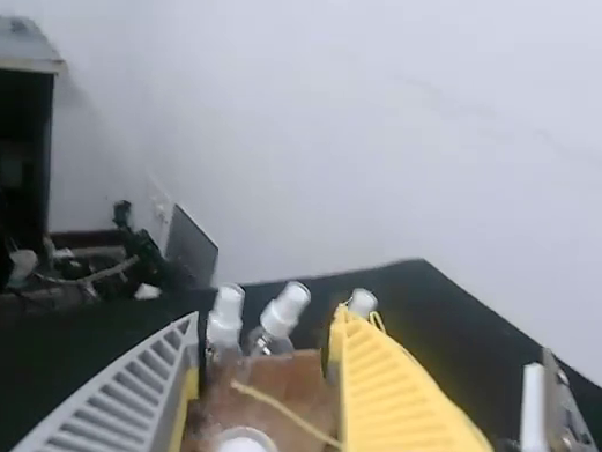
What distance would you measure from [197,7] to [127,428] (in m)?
1.369

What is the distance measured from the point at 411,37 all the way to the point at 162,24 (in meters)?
0.925

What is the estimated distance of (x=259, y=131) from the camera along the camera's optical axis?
116.9 cm

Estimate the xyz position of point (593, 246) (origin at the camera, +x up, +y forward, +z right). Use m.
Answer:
(-0.024, 0.625, 0.329)

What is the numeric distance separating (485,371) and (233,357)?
346 mm

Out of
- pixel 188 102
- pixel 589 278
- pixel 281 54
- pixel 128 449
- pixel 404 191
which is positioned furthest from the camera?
pixel 188 102

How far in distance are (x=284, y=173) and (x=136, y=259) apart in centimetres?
88.0

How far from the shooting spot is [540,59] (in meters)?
0.650

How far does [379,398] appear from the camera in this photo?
0.099 m

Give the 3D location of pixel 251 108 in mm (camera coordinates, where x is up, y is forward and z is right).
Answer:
(266, 1183, -112)

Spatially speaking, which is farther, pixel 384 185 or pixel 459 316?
pixel 384 185

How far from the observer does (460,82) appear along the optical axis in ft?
2.427

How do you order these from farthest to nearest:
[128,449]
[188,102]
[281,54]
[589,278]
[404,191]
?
1. [188,102]
2. [281,54]
3. [404,191]
4. [589,278]
5. [128,449]

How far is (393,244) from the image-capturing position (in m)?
0.878

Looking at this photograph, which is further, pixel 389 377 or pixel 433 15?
pixel 433 15

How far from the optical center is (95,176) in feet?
5.859

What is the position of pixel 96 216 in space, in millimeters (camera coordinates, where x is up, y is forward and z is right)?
(34, 1868, -743)

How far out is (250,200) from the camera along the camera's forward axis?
1.244m

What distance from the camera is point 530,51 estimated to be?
65.8 cm

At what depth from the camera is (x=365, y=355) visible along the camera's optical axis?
11.1 centimetres

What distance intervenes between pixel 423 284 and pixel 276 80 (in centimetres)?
55.2

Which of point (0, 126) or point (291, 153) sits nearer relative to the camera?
point (291, 153)

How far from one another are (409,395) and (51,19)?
1.718m
